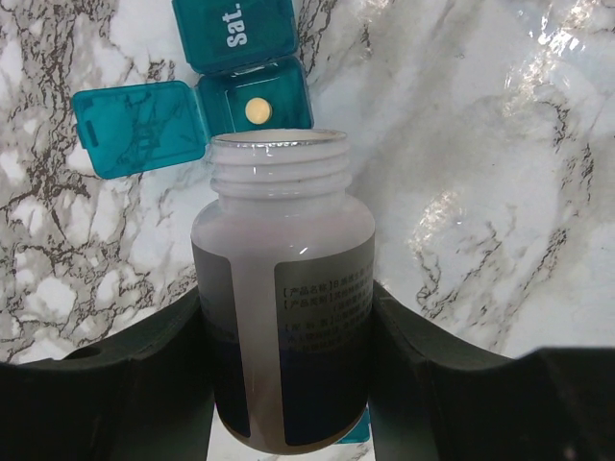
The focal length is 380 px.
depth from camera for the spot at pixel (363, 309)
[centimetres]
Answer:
9.9 cm
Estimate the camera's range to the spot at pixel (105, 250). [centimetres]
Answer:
18.6 cm
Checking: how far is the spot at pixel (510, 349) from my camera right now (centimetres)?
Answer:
18.1 cm
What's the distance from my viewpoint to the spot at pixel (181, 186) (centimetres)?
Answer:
17.1 cm
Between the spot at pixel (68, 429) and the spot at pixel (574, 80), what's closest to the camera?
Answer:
the spot at pixel (68, 429)
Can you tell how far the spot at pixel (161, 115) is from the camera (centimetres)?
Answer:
13.0 cm
